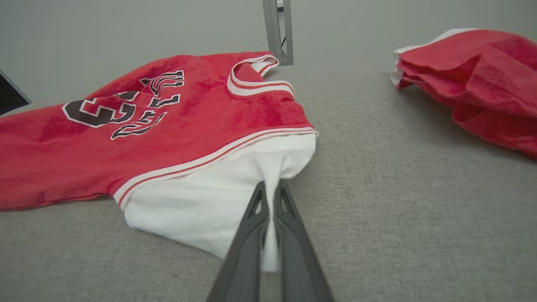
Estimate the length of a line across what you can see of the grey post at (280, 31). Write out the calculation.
Real size: about 7.1 cm
Edge pixels: (266, 33), (292, 31)
Apparent size = sqrt((292 - 266)^2 + (33 - 31)^2) = 26 px
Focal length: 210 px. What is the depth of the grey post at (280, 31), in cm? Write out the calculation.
Distance = focal length * real size / apparent size = 210 * 7.1 / 26 = 57.3 cm
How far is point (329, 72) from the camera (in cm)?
28.5
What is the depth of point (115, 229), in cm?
14.8
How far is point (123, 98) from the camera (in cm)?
26.3
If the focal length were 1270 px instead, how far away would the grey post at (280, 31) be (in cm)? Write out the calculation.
Distance = focal length * real size / apparent size = 1270 * 7.1 / 26 = 346.8 cm
